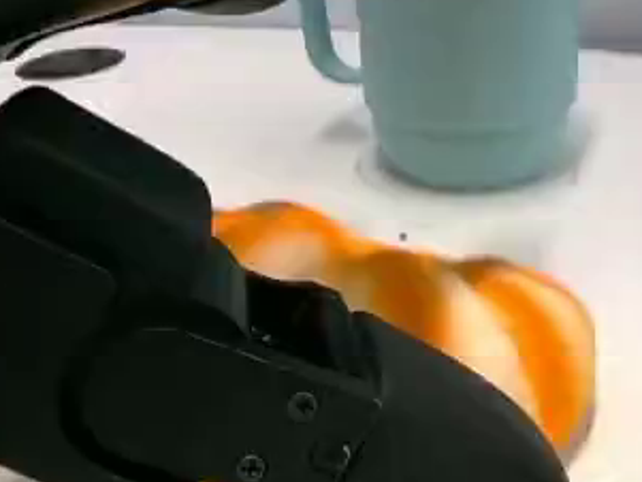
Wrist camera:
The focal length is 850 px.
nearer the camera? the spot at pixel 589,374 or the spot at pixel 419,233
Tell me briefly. The spot at pixel 589,374, by the look of it.
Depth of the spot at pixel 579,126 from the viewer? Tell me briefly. 13.5 inches from the camera.
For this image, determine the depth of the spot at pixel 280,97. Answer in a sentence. I'd estimate 16.2 inches.
